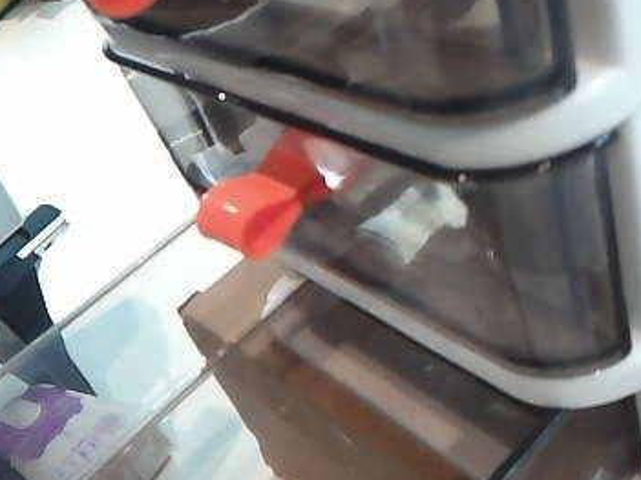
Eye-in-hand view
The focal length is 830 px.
Compare the depth of point [285, 402] and point [576, 70]; which is closer to the camera? Answer: point [576, 70]
Tell me the distance from the camera to point [245, 157]. In cm, please. Answer: 16.8
Less than 20 centimeters between the lens and point [435, 99]? Answer: yes
Of the two, point [561, 303] and point [311, 429], which is closest to the camera? Answer: point [561, 303]
I want to know how far point [561, 303] is from point [245, 157]. In cm, please. Answer: 7.3
Along the viewing direction, how far away is point [596, 289]? In cm, please. Answer: 12.0
How far is point [576, 70] to point [596, 289]? In cm, please. Answer: 3.6
